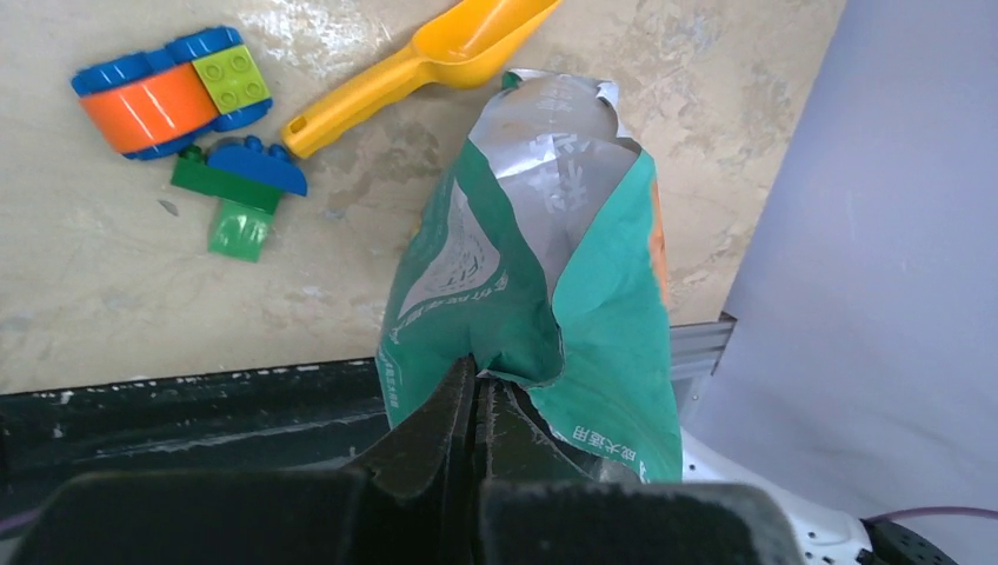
Q1. How long is the scoop handle, measured along its longest visible side, in centimeters? Roughly is fine.
A1. 11cm.

Q2. Need depth of the scoop handle from the camera. [centimeters] Roughly is fine.
A2. 35cm.

